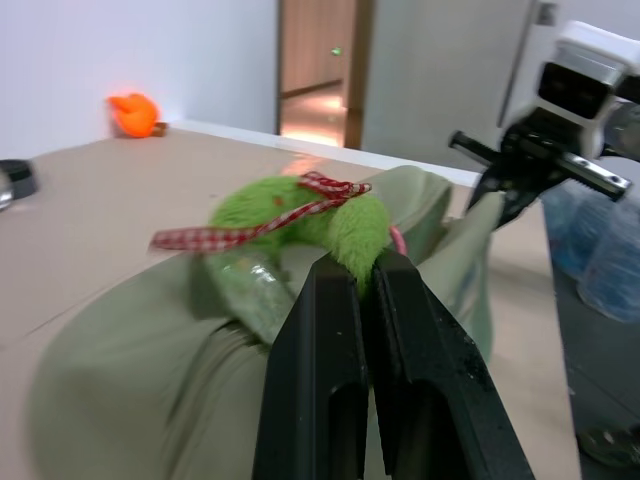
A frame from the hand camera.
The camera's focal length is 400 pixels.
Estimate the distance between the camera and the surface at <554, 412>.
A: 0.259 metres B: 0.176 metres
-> A
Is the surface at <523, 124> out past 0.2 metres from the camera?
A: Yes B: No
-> A
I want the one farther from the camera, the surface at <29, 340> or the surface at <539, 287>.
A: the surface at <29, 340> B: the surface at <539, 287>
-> B
